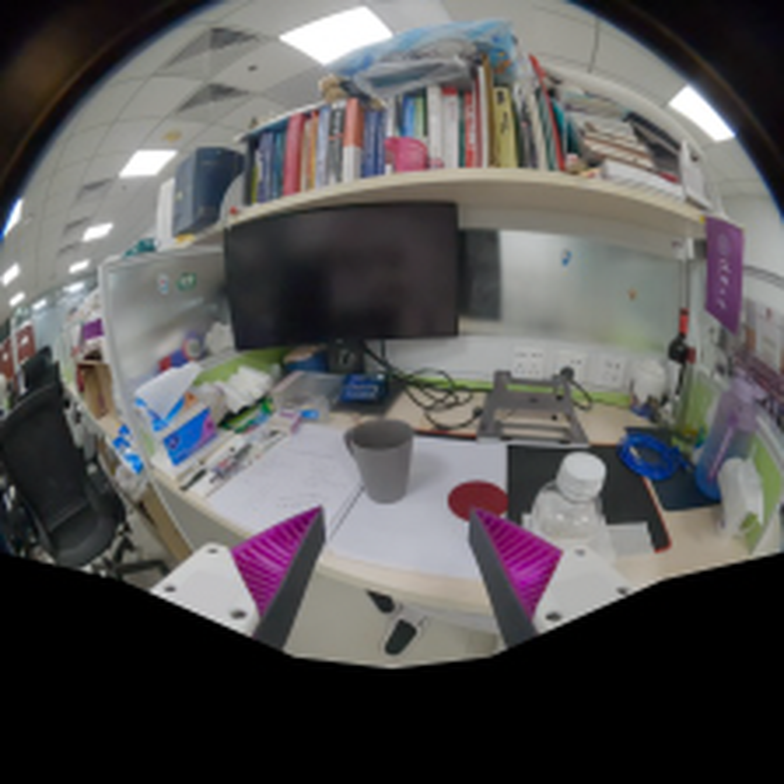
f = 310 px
### If you convert top-origin pixel y to y-up coordinates using y' = height - y, which has the larger y', the black monitor or the grey cup?
the black monitor

### If y counts upward from the bottom of the image, does min(y of the grey cup, y of the black monitor) equal the y of the grey cup?
yes

### Would a stick that only spans the distance from the camera to the grey cup be long enough to touch the black monitor from the camera?
no

### Adding atmospheric haze in post, where far objects fade toward gray, which of the grey cup or the black monitor would fade more toward gray?
the black monitor

